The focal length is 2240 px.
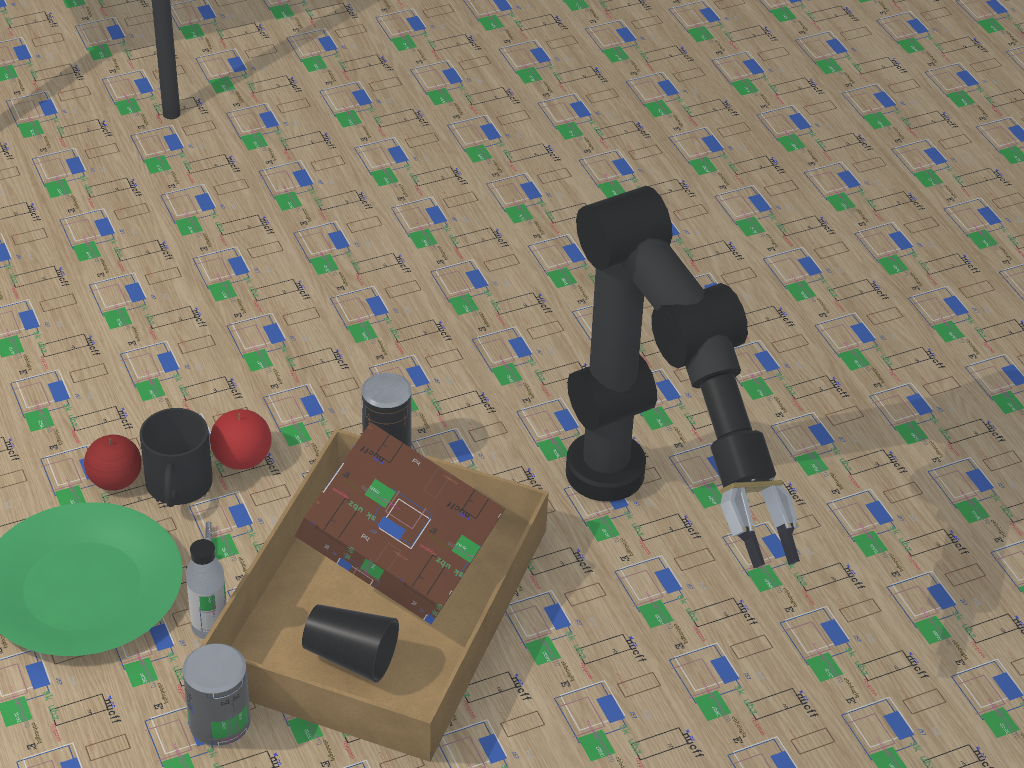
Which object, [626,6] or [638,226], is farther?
[626,6]

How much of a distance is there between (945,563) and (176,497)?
1.008 meters

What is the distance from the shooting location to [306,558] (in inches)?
113.92

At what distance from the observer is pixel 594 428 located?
2.888 m

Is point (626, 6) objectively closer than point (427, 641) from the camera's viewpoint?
No

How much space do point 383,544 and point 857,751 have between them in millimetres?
625

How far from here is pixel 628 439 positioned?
294.7 cm

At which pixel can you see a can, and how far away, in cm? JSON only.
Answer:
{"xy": [216, 694], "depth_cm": 260.7}

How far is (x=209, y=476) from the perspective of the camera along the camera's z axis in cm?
296.7

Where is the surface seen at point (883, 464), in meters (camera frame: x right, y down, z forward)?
(0.505, 0.109, 3.049)

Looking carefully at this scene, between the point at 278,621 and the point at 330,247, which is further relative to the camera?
the point at 330,247

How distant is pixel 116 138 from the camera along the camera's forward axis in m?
3.506

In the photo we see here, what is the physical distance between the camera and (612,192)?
344.8cm

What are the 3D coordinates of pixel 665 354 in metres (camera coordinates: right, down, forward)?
(0.188, -0.036, 2.740)

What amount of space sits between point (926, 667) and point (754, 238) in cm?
83.0

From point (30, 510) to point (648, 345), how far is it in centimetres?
89.5

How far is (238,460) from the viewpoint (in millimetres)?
2964

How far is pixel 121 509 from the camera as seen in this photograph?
2921 millimetres
